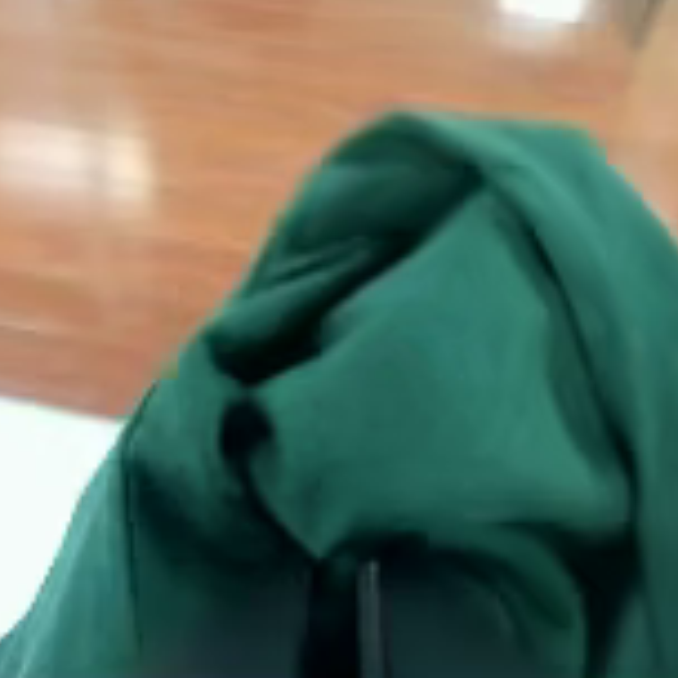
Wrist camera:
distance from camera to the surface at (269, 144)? ~95.8 cm.
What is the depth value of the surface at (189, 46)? ~103.6 cm.
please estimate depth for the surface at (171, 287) ~84.5 cm.
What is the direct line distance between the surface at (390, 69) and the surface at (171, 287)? ~35.6 cm.
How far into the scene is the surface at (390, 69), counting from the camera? ~104.0 cm.
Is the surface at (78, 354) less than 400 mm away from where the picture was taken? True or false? False.
